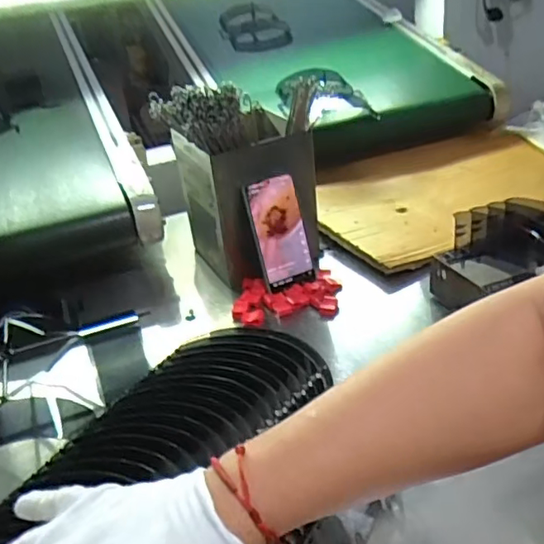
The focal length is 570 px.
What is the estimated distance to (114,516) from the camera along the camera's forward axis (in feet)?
1.044

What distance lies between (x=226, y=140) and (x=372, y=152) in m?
0.519

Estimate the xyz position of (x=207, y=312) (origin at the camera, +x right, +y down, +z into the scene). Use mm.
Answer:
(-90, 56, 809)

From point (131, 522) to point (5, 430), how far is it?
1.319 feet

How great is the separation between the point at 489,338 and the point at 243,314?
0.452m

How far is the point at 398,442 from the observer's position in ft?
1.042

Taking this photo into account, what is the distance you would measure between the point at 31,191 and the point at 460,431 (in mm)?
738

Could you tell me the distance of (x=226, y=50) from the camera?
52.95 inches

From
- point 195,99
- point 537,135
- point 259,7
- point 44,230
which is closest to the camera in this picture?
point 195,99

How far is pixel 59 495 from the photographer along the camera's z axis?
1.146 ft

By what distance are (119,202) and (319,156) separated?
0.414m

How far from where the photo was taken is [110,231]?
32.45 inches

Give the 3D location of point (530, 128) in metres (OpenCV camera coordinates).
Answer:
(0.521, -0.289, 1.158)

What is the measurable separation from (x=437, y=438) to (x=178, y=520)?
14.7cm

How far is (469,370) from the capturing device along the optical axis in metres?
0.318

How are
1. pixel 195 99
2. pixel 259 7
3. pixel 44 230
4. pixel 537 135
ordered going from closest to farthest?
pixel 195 99
pixel 44 230
pixel 537 135
pixel 259 7

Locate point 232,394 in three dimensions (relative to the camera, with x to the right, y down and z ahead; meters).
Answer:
(-0.038, 0.119, 0.558)

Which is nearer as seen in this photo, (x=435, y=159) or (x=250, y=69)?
(x=435, y=159)

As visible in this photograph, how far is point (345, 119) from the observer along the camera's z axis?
3.579 ft

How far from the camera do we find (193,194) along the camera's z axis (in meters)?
0.961

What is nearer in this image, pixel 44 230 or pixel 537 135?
pixel 44 230

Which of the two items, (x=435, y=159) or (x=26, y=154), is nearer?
(x=26, y=154)

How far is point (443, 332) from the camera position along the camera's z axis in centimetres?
33.7
